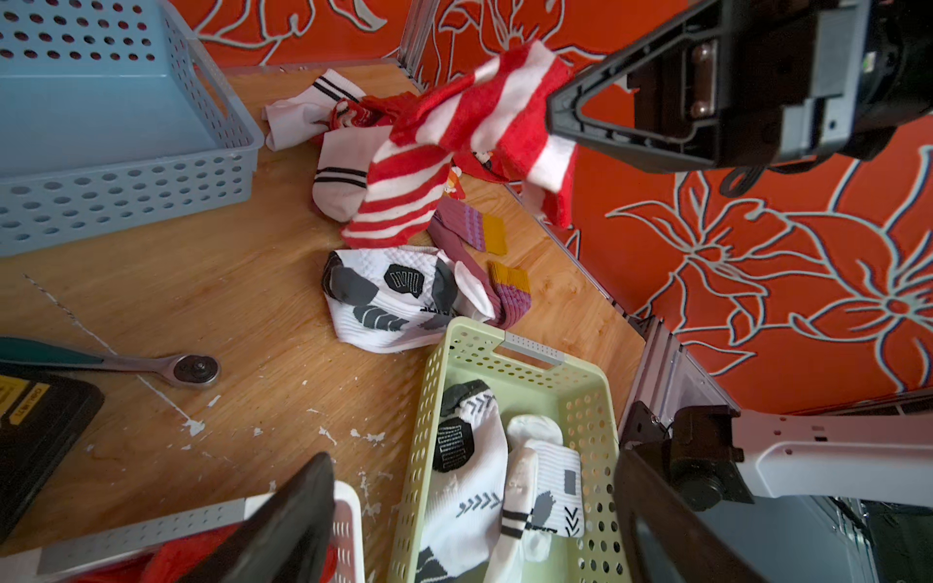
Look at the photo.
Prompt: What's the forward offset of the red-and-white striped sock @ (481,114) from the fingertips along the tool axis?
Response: 114 millimetres

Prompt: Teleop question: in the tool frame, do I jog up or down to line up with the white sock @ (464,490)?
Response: Down

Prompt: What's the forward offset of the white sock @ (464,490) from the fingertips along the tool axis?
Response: 103 millimetres

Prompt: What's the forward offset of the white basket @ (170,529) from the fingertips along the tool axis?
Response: 37 millimetres

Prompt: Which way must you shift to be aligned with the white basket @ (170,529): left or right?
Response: Left

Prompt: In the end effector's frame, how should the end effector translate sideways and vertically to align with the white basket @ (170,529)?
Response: 160 millimetres left / 99 millimetres down

